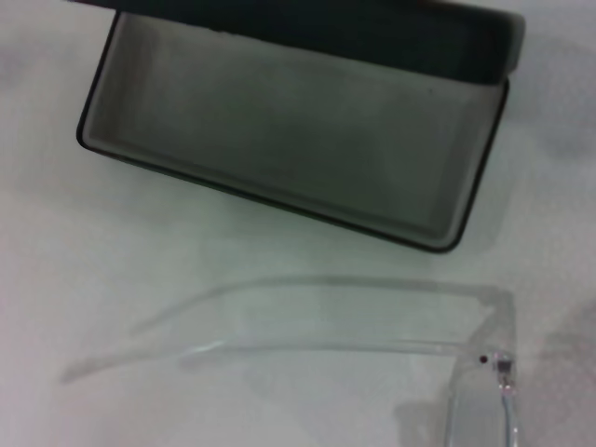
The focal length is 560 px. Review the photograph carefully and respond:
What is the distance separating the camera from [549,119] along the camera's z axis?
21.6 cm

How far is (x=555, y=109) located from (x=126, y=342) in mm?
199

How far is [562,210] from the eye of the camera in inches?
8.48

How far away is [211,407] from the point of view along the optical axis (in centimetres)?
23.1

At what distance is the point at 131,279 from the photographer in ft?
0.811

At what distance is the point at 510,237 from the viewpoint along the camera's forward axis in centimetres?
21.7

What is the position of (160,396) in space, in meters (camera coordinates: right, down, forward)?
(-0.060, 0.072, 0.237)

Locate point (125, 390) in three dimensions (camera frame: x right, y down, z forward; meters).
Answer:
(-0.076, 0.070, 0.242)

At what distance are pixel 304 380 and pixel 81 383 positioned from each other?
0.100 metres

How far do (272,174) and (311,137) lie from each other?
2.3cm

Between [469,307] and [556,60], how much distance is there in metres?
0.101

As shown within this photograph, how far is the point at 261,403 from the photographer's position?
22.7 cm

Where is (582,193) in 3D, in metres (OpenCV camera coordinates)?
(0.105, -0.012, 0.214)

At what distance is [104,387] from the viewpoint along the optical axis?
0.802ft

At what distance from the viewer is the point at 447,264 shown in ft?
0.733

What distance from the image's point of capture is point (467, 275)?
22.1 cm

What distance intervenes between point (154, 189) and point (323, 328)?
99mm

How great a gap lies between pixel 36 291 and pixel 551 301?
0.721 ft
